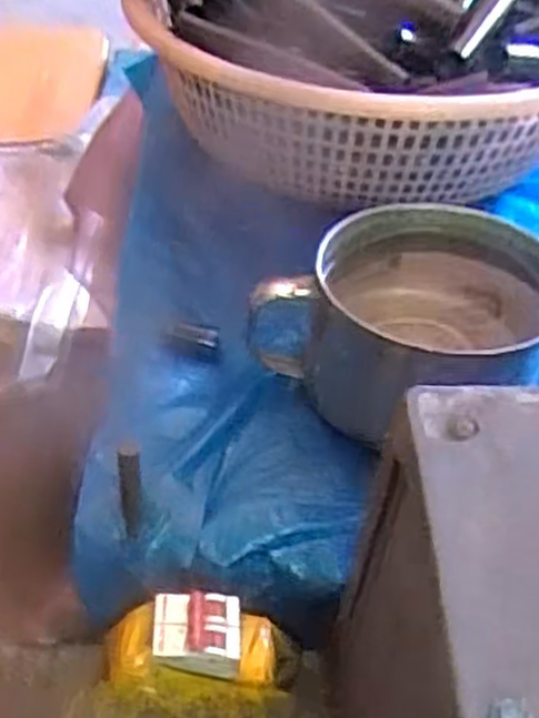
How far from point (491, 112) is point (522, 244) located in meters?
0.10

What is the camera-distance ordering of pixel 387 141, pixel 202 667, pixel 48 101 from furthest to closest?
pixel 48 101, pixel 387 141, pixel 202 667

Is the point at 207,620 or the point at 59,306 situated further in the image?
the point at 59,306

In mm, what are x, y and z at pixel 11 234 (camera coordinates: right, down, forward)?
(-391, -188, 1273)

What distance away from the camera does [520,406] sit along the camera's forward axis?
33.3 centimetres

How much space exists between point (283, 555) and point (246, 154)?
35.5cm

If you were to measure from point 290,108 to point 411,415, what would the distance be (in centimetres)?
34.1

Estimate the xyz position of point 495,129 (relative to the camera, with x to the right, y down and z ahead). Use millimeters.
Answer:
(146, -150, 617)

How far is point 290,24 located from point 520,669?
0.51m

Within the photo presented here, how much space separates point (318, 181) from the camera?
0.69m

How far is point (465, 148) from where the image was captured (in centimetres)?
62.5

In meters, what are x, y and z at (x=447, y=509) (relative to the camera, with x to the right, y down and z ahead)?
(0.060, 0.052, 0.300)

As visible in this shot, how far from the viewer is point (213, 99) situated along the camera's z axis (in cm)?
64.9

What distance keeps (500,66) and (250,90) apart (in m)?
0.17

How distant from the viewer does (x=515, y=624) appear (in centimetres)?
27.0

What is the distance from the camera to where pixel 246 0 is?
0.66 m

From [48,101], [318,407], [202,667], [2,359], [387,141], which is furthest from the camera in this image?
[48,101]

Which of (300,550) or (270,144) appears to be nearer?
(300,550)

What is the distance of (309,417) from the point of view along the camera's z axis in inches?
20.93

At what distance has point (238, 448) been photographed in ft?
1.67

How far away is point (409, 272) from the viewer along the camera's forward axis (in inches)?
21.97

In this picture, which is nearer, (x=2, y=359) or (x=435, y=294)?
(x=435, y=294)

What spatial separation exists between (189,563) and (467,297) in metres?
0.24
